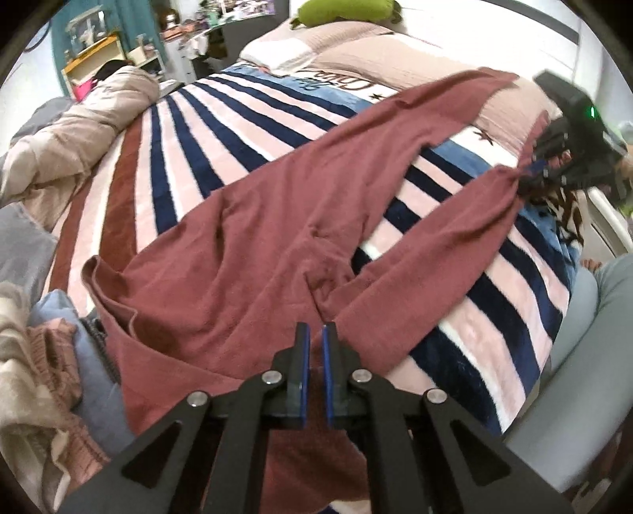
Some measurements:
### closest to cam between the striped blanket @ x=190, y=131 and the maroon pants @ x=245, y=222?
It's the maroon pants.

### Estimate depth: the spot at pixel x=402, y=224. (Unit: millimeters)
It's about 216 mm away.

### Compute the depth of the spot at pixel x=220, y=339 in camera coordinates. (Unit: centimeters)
About 16.0 cm.

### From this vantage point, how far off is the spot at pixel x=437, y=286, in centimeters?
Close to 16.9 cm.

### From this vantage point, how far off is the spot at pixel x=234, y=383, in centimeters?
Approximately 13.2 cm.

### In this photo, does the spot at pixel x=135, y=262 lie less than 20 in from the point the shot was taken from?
Yes

